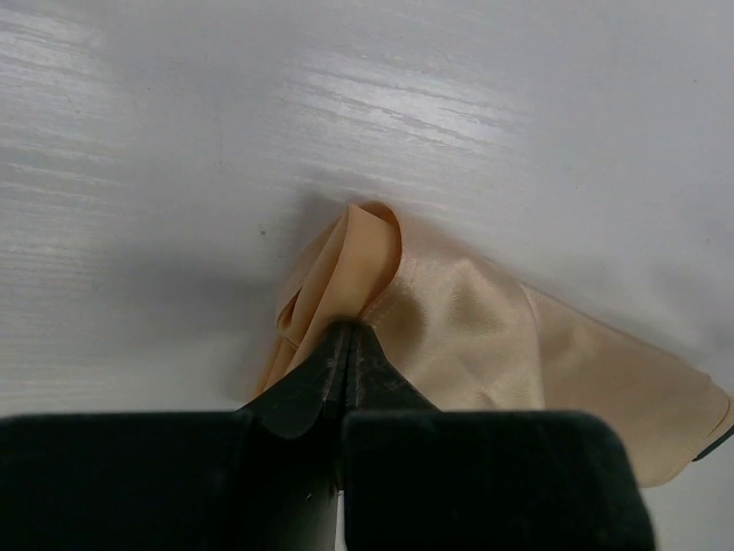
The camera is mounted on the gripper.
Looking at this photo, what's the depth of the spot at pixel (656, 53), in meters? roughly 0.170m
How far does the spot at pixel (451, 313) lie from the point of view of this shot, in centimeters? roughly 15.6cm
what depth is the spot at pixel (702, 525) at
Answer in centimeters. roughly 37.6cm
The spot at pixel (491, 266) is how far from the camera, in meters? roughly 0.173m
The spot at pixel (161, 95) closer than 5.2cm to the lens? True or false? false
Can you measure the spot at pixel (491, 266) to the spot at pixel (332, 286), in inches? roughly 2.7in
